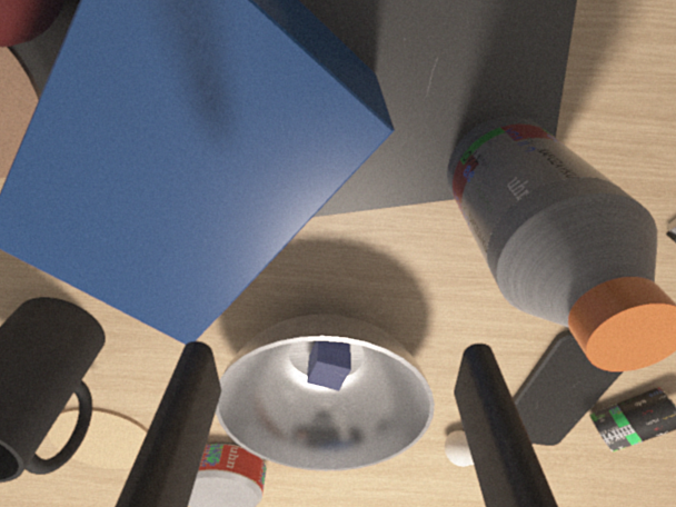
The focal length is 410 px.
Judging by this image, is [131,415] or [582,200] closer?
[582,200]

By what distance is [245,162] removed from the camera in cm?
14.4

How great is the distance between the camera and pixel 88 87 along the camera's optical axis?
13.0 cm

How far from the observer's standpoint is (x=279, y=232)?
16.0 cm

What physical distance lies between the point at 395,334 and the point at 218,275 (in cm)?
18.5

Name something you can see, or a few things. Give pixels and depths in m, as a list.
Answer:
- box [184,147]: 0.141 m
- phone [560,390]: 0.346 m
- mug [35,386]: 0.256 m
- block [329,364]: 0.297 m
- bowl [319,416]: 0.350 m
- bottle [566,242]: 0.143 m

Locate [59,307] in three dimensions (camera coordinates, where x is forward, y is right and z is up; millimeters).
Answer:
(298, -205, -39)

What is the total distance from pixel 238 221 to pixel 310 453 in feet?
0.829

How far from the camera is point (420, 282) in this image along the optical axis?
0.292 m

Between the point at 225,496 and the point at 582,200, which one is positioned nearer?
the point at 582,200

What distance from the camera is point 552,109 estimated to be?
223 millimetres

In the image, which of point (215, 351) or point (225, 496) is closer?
point (215, 351)

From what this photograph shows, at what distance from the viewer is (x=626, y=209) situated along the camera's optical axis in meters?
0.145

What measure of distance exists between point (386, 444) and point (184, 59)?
30.3 centimetres

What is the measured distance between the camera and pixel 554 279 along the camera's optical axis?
0.475 ft

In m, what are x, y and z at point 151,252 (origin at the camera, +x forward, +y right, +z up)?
(0.166, -0.076, 0.000)

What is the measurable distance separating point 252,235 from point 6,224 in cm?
9.6

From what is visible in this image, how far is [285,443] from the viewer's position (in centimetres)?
33.5
